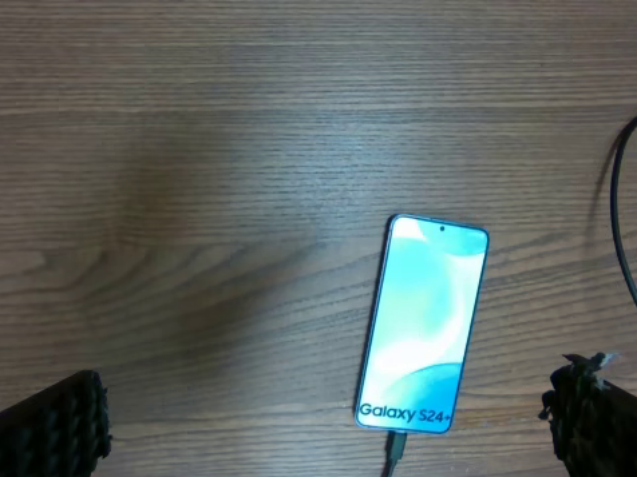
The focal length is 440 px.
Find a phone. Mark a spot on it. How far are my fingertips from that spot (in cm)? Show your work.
Where the fingertips would meet: at (312, 395), depth: about 9.5 cm
Phone: at (436, 249), depth: about 31.0 cm
Forward = object depth - fingertip depth = 31.0 - 9.5 = 21.5 cm
Right of the fingertips: about 8.6 cm
Down from the fingertips: about -2.8 cm
Distance = sqrt(forward^2 + right^2 + down^2) = sqrt(21.5^2 + 8.6^2 + (-2.8)^2) = 23.3 cm
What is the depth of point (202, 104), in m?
0.287
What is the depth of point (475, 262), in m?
0.314
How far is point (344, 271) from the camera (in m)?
0.312
